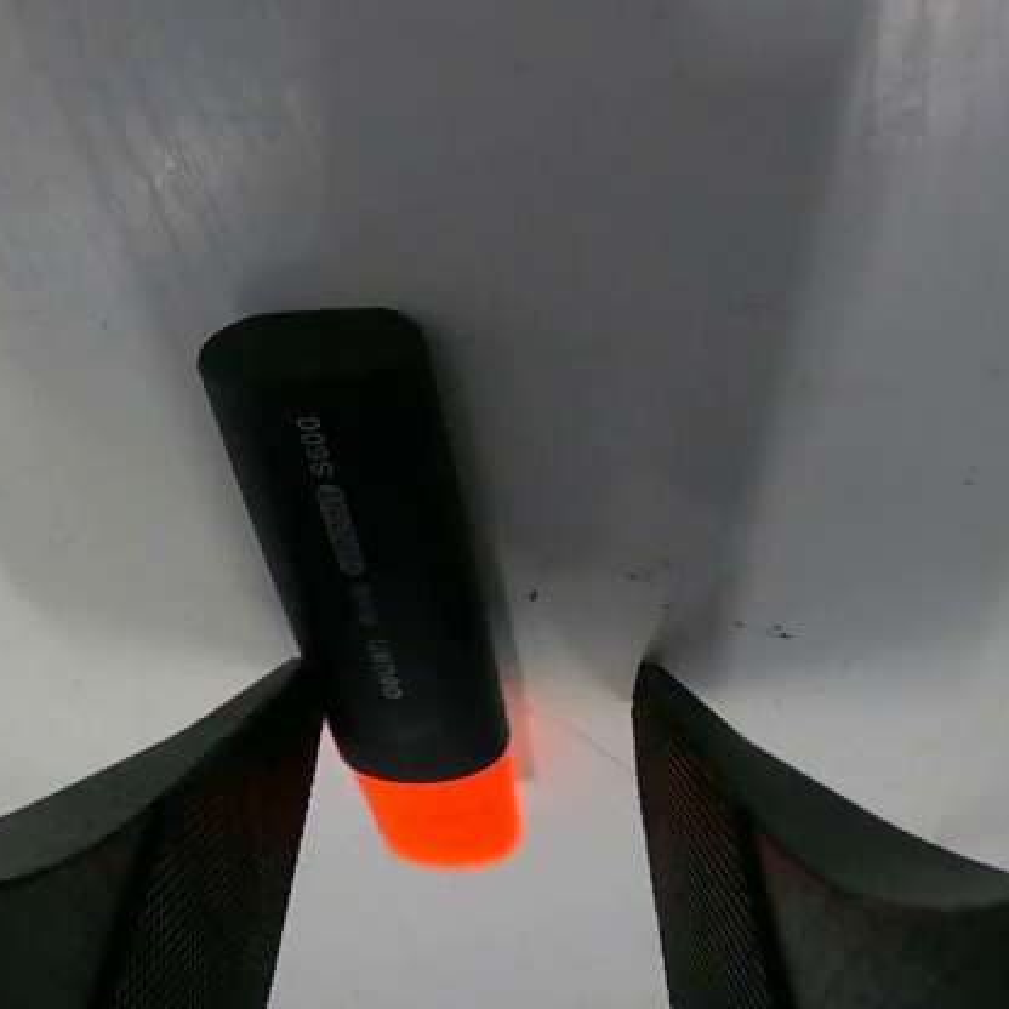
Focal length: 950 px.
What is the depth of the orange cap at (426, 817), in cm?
16.6
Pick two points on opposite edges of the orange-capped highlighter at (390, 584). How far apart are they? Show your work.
Real size ≈ 2.6 cm
Endpoints: (285, 610), (474, 565)
Apparent size = √((474 − 285)² + (610 − 565)²) = 194 px
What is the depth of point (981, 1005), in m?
0.047
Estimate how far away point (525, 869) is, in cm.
20.6
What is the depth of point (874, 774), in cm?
16.7
